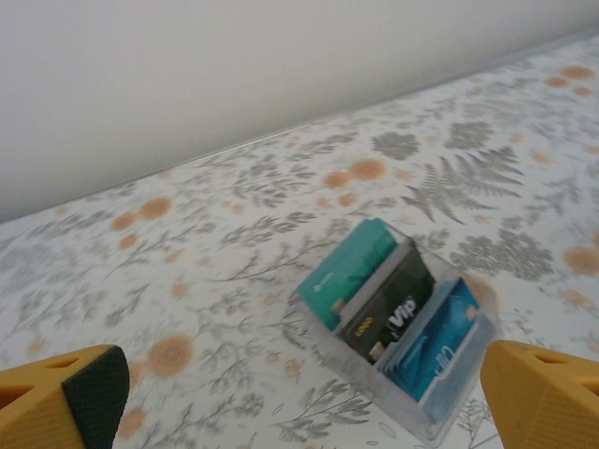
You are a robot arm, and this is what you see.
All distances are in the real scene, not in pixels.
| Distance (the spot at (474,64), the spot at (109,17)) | 22.1 inches. |
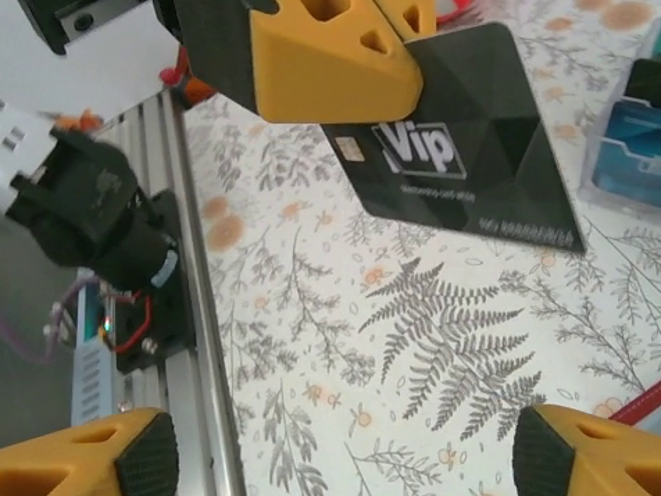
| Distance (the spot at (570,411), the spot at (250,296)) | 14.9 inches. |
